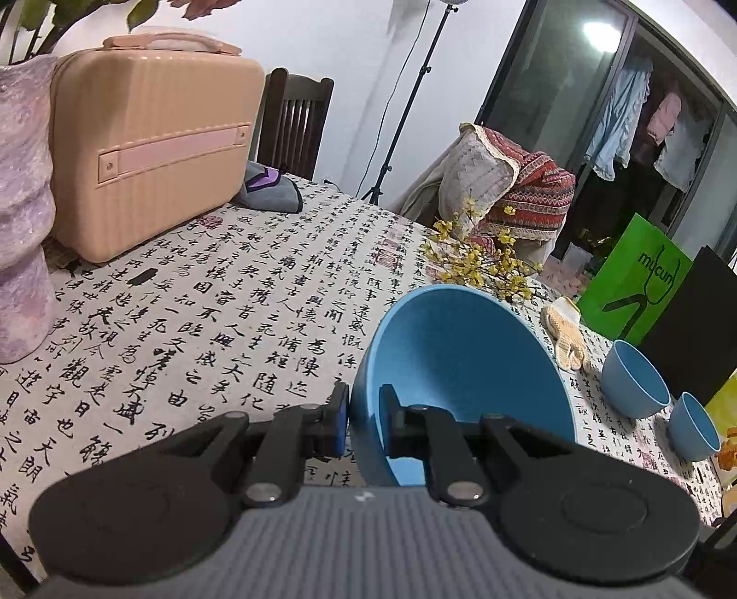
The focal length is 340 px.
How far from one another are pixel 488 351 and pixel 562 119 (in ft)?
7.175

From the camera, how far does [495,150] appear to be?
3.523 ft

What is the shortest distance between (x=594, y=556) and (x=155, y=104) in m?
0.427

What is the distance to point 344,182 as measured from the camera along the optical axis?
74.47 inches

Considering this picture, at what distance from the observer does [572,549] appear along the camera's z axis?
1.45 inches

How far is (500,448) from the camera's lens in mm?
75

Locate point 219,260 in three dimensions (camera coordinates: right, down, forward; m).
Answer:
(-0.184, -0.058, 0.405)

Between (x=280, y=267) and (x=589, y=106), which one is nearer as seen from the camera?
(x=280, y=267)

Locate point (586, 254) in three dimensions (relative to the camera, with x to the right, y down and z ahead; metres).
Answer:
(2.640, -0.624, 3.474)

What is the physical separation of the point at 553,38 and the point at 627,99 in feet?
3.285

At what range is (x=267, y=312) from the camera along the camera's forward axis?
367 millimetres

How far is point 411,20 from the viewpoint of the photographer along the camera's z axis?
4.296ft

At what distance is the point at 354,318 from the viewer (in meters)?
0.411

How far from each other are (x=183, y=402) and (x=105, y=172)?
23.9cm

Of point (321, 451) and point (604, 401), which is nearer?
point (321, 451)

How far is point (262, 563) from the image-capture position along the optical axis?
0.040 metres

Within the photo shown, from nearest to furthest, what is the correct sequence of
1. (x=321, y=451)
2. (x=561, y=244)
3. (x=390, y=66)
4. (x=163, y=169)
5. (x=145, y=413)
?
(x=321, y=451) < (x=145, y=413) < (x=163, y=169) < (x=390, y=66) < (x=561, y=244)

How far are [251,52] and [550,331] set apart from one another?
86.4 centimetres

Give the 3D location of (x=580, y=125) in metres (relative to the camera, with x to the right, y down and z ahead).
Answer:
(1.349, -1.139, 1.633)

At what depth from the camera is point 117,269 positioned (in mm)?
327

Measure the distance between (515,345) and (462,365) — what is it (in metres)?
0.039

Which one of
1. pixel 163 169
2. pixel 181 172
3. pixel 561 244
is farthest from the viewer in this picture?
pixel 561 244

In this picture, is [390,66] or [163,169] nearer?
[163,169]
